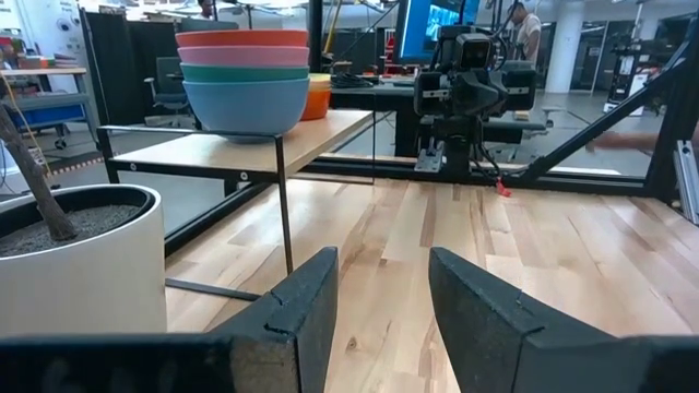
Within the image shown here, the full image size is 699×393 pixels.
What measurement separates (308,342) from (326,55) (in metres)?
1.33

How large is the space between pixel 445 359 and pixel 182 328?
249mm

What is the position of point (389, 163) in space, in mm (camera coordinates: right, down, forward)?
(84, -84, 803)

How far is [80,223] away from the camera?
281 millimetres

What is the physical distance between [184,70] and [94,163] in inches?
166.75

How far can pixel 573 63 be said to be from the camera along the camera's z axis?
12.557ft

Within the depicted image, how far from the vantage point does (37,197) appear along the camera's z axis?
0.24 m

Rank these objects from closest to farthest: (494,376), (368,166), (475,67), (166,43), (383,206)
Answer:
(494,376)
(475,67)
(383,206)
(368,166)
(166,43)

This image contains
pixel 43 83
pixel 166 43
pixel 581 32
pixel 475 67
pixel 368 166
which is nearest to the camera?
pixel 475 67

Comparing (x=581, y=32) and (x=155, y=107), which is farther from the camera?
(x=155, y=107)

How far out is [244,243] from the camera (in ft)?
1.63

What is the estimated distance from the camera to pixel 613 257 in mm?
452

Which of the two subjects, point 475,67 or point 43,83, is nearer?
point 475,67

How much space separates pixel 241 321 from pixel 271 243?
0.45 metres

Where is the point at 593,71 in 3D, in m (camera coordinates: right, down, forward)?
(2.633, -1.407, 3.823)

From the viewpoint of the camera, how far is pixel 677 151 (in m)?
0.60

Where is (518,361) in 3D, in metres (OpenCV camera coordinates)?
(0.028, 0.027, 0.059)

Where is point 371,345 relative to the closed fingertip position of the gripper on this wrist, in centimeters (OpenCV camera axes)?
(0.8, 11.2, 21.0)

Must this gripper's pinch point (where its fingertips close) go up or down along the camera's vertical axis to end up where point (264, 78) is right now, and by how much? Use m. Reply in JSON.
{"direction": "up", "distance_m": 0.146}

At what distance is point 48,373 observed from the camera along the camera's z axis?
0.04m

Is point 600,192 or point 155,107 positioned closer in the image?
point 600,192

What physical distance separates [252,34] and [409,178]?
1.548 ft

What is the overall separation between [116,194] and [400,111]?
3.118 ft

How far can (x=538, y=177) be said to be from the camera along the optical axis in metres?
0.69

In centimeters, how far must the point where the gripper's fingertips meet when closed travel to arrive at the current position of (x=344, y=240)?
39.7

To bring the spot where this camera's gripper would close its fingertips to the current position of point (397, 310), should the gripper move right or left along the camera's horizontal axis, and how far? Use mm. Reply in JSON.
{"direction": "right", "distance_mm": 36}

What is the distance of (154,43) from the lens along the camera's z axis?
16.236 ft
